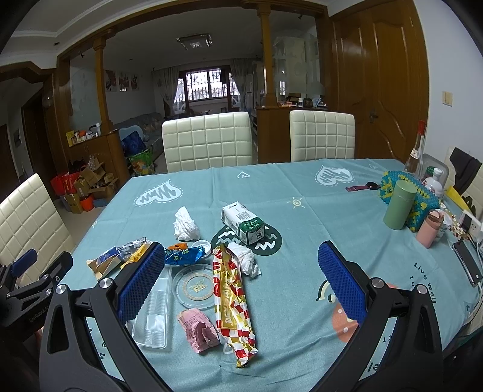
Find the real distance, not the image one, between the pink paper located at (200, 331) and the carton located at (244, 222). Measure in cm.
22.9 centimeters.
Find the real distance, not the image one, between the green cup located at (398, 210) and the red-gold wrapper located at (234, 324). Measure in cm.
42.6 centimeters.
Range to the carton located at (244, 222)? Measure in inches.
14.4 inches.
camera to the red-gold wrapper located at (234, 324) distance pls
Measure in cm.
21.2 centimeters.
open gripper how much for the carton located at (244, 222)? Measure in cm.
5.4 centimeters.
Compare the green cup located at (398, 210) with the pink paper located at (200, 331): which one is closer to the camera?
The pink paper.
